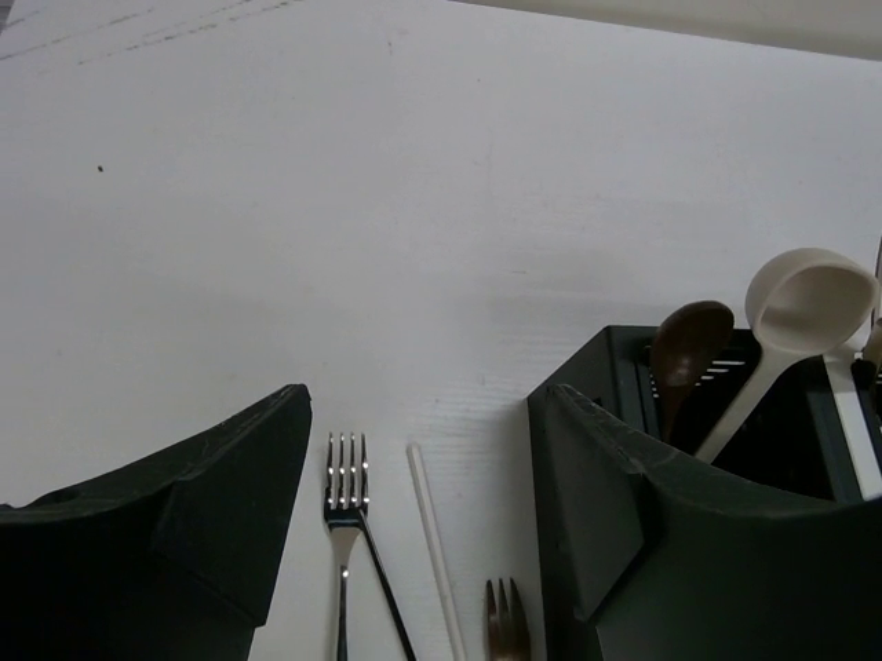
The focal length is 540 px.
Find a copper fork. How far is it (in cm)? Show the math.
Pixel: (506, 620)
Opposite edges: (487, 621), (525, 619)
Size in pixels = sqrt((525 - 487)**2 + (621 - 619)**2) = 38 px
Real size ~ 2.2 cm
Distance = focal length * real size / size in pixels = 540 * 2.2 / 38 = 31.3 cm
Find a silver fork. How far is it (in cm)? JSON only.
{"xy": [347, 499], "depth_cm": 31.9}
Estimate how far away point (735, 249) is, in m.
0.426
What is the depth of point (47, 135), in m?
0.379
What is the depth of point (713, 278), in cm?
41.4
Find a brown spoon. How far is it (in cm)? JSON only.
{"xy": [693, 336], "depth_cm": 22.0}
